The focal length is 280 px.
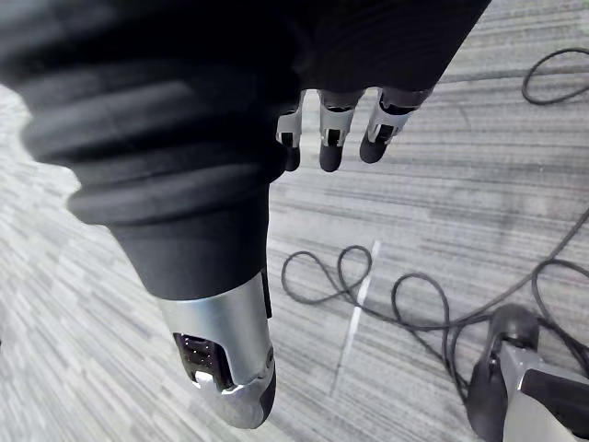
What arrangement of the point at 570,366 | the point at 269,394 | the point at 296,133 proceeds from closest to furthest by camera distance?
the point at 269,394 → the point at 296,133 → the point at 570,366

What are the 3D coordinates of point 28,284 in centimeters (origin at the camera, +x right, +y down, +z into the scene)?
(-121.1, 24.6, 128.1)

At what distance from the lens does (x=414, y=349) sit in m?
0.477

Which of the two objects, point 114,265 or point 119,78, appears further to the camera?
point 114,265

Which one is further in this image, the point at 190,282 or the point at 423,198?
the point at 423,198

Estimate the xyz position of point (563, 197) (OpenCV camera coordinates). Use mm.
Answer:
(413, -52, 414)

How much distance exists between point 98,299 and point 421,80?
1.170 m

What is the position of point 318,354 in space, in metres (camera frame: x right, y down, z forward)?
(0.062, 0.244, 0.558)

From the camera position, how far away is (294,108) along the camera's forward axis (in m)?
0.063

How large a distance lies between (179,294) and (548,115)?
610 mm

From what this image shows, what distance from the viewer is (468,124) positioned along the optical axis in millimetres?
490

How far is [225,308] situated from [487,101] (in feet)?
1.970

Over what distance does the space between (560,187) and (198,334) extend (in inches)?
22.26

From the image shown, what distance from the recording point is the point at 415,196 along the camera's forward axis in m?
0.514

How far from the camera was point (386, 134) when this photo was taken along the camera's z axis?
15.5 cm

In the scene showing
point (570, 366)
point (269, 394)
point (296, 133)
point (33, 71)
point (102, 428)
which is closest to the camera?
point (33, 71)

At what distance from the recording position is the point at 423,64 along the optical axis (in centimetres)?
7.9

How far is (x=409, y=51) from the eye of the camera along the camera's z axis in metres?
0.070

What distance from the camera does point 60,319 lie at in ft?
3.547

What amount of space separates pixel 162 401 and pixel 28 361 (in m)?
0.858

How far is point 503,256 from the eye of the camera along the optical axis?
0.438m

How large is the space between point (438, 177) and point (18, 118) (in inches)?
101.00

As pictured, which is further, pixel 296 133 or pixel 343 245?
pixel 343 245
